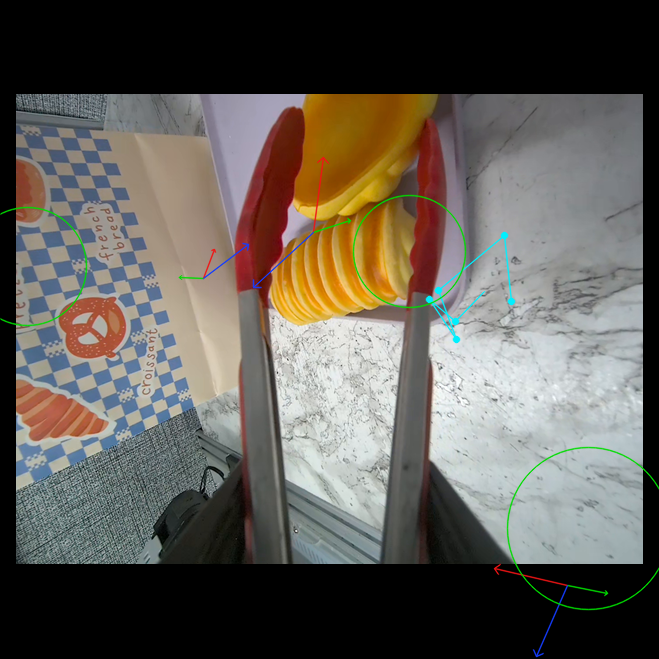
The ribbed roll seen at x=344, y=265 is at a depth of 18 centimeters.
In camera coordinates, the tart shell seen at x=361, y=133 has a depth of 14 centimeters.
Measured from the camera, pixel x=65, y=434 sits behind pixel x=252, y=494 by 19 centimeters.
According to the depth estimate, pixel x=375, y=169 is 14 centimeters from the camera.
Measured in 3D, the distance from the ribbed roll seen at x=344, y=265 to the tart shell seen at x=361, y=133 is 7 centimeters.
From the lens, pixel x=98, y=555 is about 68 centimeters away.
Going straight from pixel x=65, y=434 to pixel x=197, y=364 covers 11 centimeters.
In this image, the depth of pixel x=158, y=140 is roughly 31 centimeters.
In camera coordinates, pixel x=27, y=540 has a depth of 61 centimeters.
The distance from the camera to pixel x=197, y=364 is 33 centimeters.
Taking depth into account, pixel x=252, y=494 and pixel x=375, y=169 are 13 centimeters apart.
